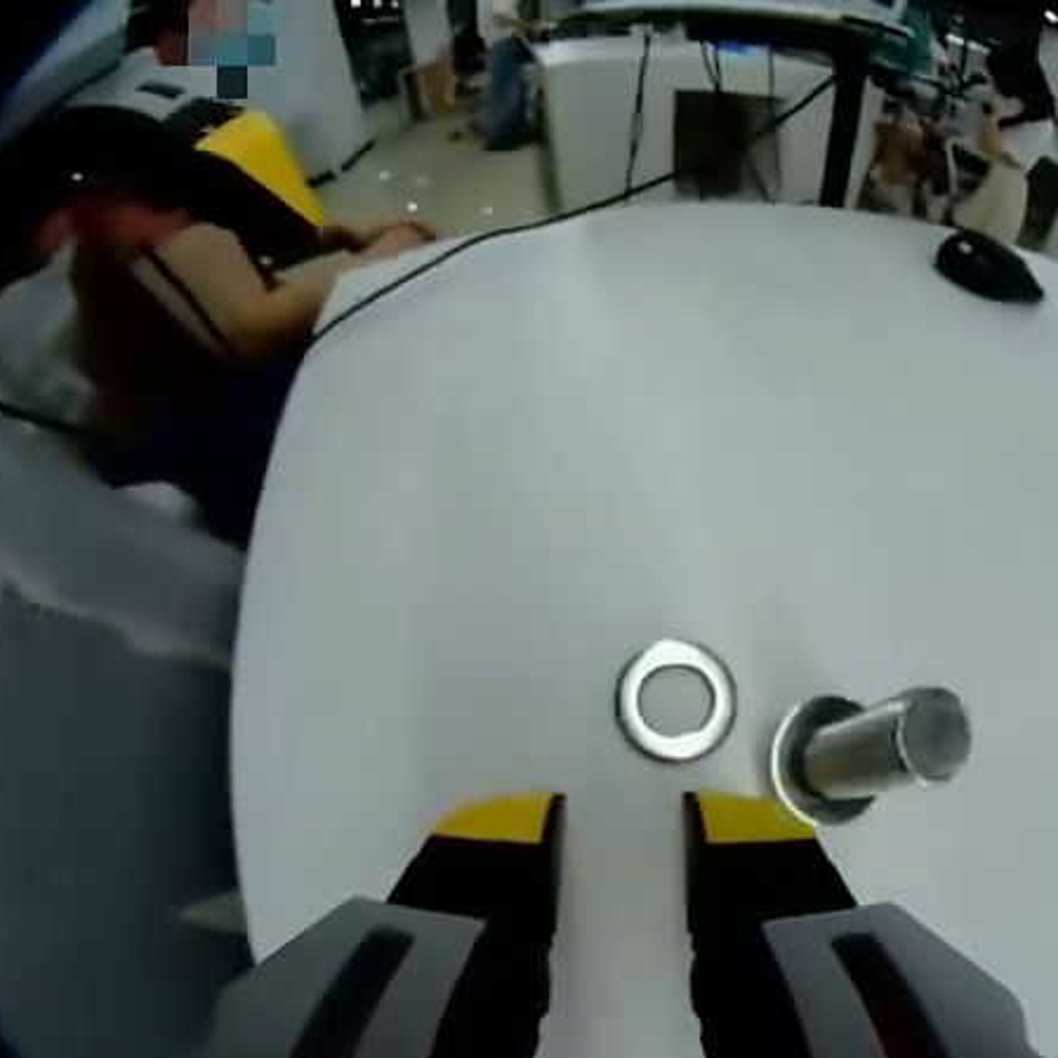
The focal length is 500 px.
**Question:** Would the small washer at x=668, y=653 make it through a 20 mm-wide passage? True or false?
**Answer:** False.

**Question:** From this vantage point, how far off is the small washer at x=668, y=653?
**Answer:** 150 mm.

